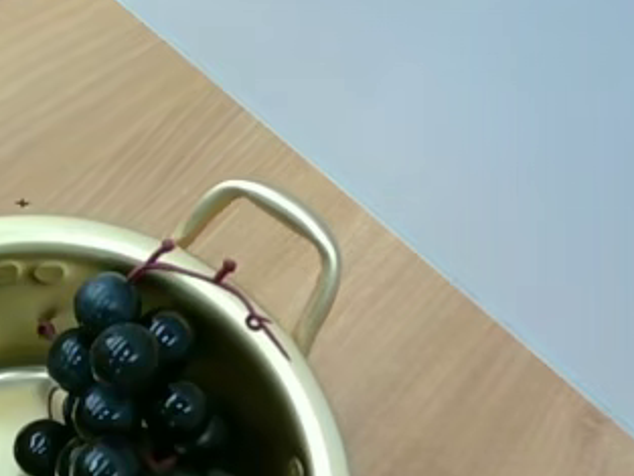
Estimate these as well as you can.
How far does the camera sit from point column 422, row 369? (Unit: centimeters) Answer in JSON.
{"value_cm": 33.3}
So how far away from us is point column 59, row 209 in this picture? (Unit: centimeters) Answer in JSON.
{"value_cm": 31.9}
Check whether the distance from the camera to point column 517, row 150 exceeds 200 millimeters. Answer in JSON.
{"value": true}
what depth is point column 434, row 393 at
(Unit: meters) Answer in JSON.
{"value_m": 0.328}
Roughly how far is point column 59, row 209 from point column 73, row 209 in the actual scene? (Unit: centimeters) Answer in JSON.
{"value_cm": 0.6}
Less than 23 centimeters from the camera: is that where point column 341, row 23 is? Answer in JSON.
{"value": false}
